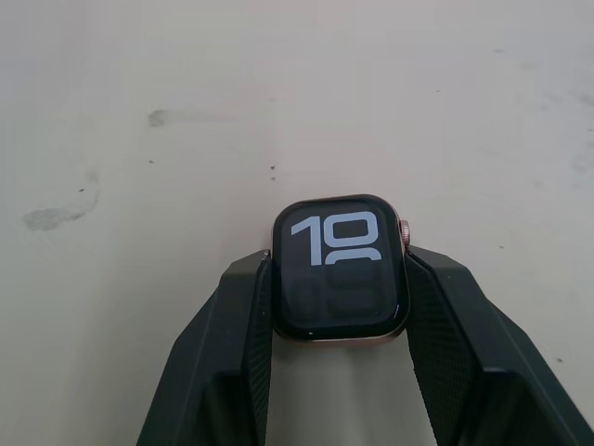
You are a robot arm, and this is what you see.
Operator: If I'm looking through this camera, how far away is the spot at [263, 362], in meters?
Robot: 0.072
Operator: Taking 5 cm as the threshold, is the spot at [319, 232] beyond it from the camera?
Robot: yes
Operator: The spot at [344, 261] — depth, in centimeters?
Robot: 9.2
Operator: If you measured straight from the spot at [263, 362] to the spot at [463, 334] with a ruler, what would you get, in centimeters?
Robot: 3.8
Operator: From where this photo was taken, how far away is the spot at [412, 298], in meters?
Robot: 0.087
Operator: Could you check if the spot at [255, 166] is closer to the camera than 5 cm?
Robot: no
